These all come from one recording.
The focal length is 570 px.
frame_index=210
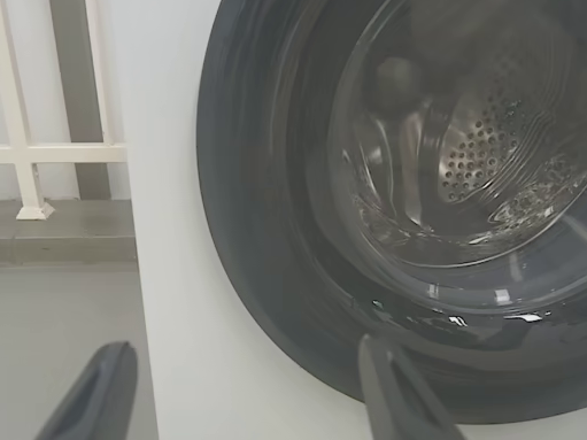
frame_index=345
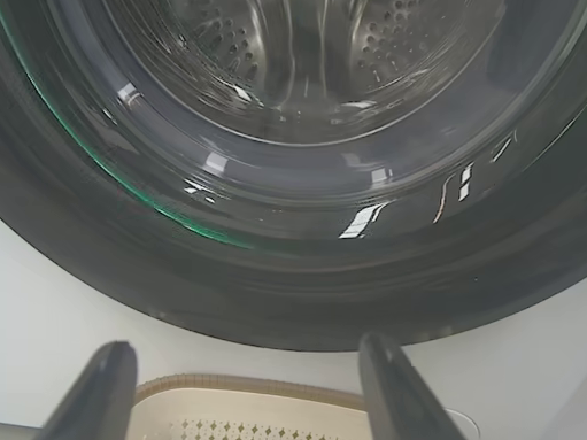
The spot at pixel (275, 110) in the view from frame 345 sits 0.386 metres from the camera.
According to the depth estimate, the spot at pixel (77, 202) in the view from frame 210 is 1.286 metres from the camera.
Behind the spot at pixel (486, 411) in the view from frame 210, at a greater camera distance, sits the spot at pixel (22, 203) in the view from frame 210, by 0.709 metres.
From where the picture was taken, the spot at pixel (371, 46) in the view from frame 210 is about 0.412 metres away.
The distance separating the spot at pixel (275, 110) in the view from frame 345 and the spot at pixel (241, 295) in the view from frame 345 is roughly 0.125 metres.
